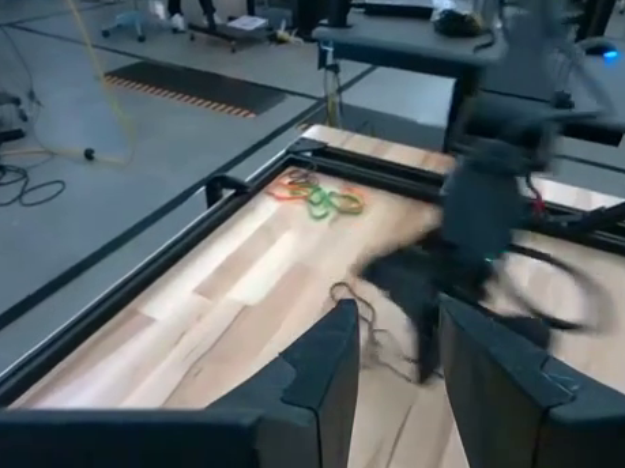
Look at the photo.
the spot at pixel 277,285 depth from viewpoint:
23.1 inches.
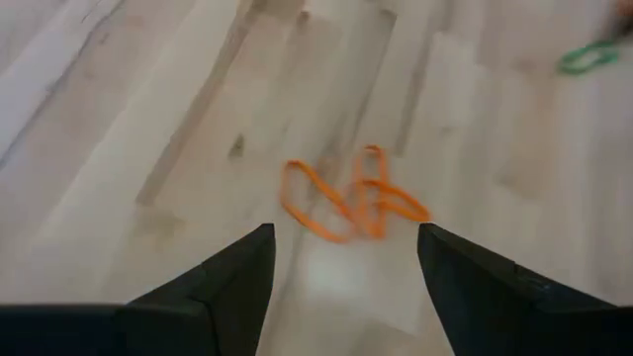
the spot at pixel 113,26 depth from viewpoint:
10.4 inches.
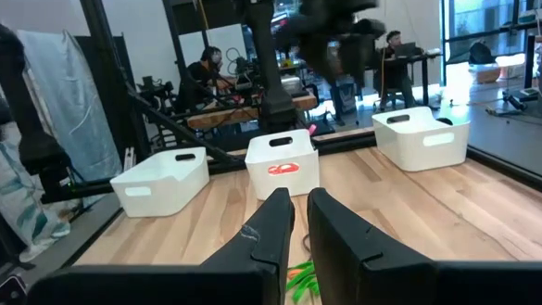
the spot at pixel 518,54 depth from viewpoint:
149.8 inches.
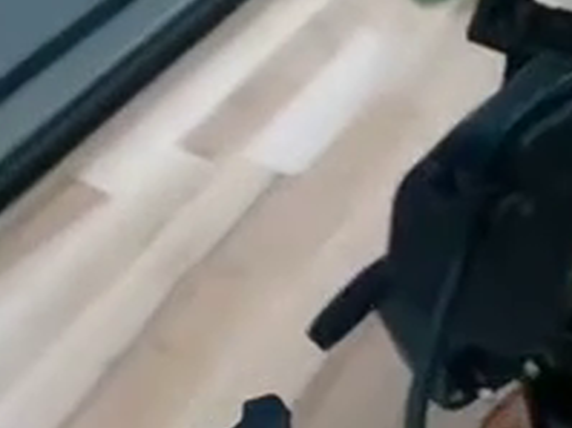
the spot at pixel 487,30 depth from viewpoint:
11.6 inches.
